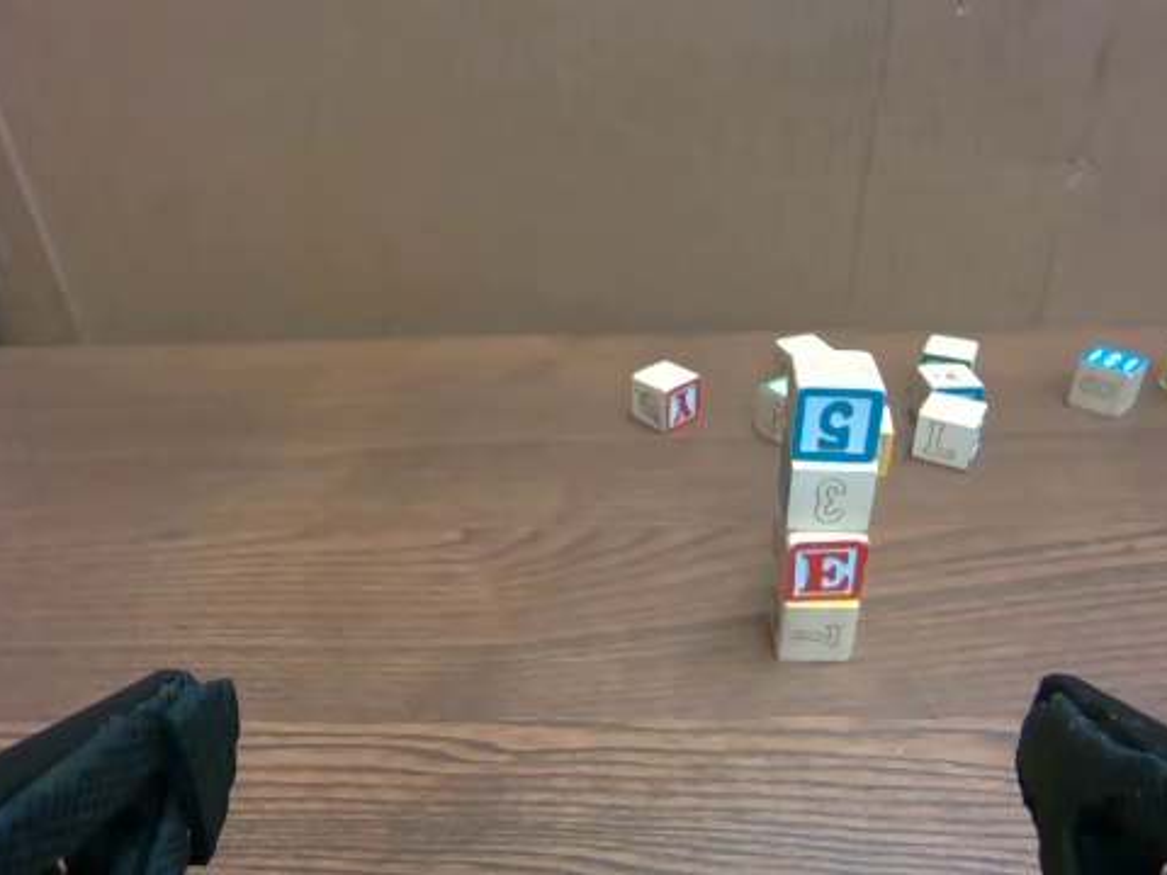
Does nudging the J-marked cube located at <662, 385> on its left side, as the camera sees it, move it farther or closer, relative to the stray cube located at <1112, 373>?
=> closer
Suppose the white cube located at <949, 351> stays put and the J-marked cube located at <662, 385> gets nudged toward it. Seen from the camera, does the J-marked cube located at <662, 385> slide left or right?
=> right
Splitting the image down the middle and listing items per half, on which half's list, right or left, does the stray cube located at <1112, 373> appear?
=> right
